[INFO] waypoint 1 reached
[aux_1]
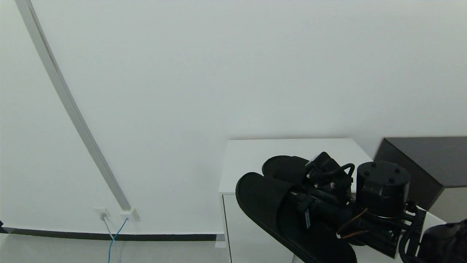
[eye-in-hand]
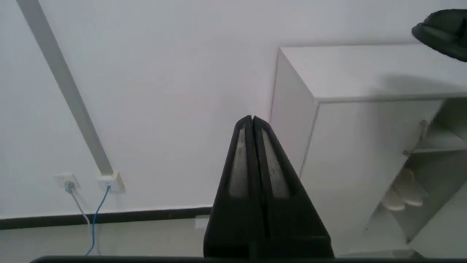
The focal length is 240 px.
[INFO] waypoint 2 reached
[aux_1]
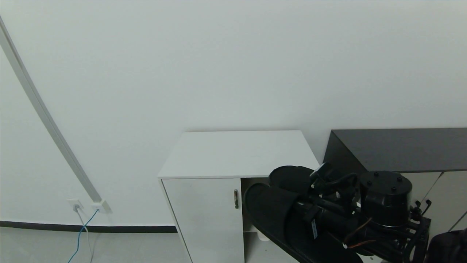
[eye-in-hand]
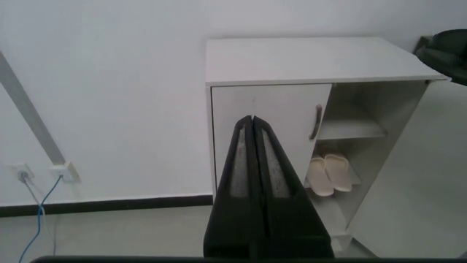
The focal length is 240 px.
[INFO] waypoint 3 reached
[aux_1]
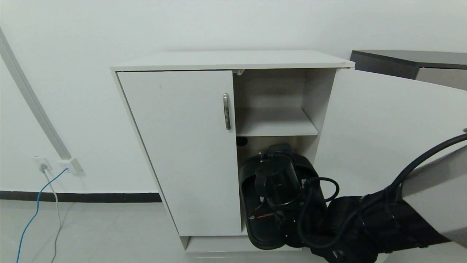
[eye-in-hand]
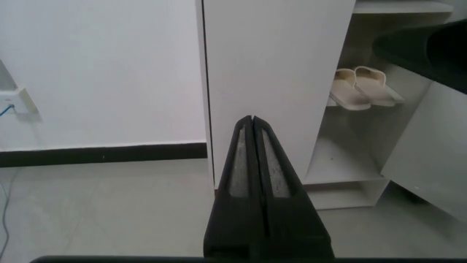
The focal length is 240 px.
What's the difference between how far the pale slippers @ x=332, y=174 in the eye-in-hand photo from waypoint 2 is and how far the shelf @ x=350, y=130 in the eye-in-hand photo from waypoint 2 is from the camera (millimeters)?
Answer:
approximately 118 millimeters
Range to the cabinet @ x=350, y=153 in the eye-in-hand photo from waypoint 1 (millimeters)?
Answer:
approximately 484 millimeters
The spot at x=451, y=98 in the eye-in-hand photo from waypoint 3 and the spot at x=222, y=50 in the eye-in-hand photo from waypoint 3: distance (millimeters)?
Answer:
approximately 458 millimeters
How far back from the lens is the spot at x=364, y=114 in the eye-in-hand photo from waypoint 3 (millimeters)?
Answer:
approximately 732 millimeters
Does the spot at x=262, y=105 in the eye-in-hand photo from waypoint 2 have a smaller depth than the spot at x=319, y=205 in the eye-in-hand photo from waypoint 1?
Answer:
yes
